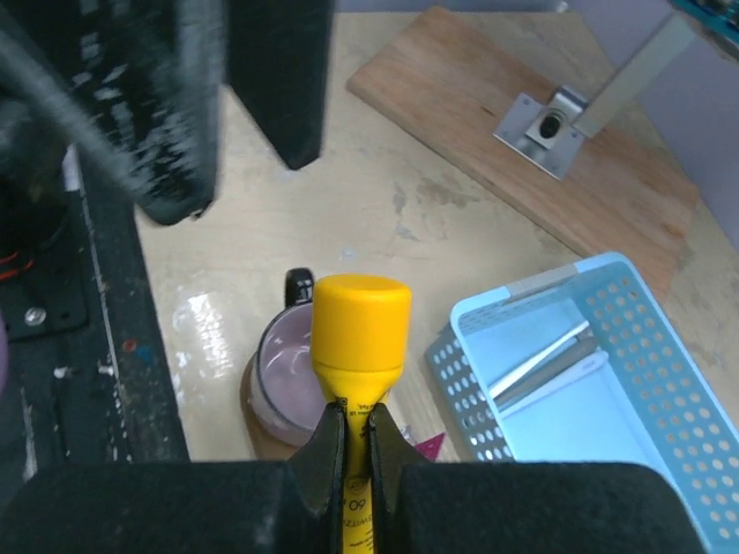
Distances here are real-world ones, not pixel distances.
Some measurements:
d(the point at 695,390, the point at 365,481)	42.3 centimeters
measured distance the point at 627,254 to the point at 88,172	57.6 centimeters
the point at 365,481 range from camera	13.7 centimeters
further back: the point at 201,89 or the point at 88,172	The point at 88,172
